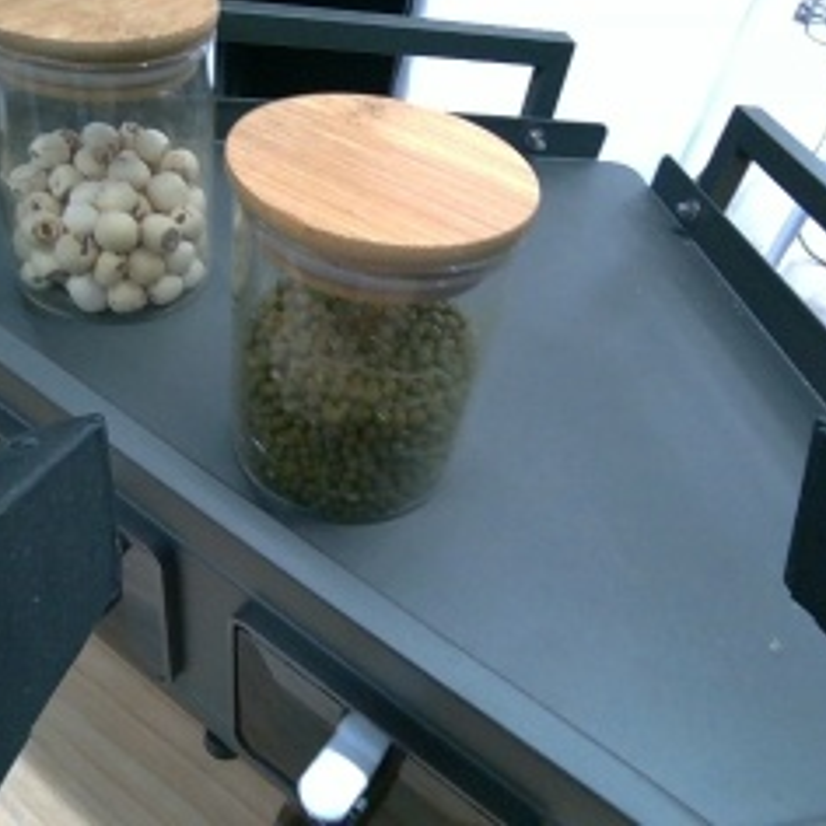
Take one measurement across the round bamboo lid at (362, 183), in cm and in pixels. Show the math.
True size: about 6.2 cm
Edge pixels: (236, 183), (537, 183)
Apparent size = 537 - 236 = 301 px
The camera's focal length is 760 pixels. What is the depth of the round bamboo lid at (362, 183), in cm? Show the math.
Depth = focal length * true size / apparent size = 760 * 6.2 / 301 = 15.7 cm
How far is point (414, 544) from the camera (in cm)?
19.2
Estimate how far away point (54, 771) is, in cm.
25.0
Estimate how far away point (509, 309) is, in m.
0.270
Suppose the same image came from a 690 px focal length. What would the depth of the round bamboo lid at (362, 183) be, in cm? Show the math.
Depth = focal length * true size / apparent size = 690 * 6.2 / 301 = 14.2 cm
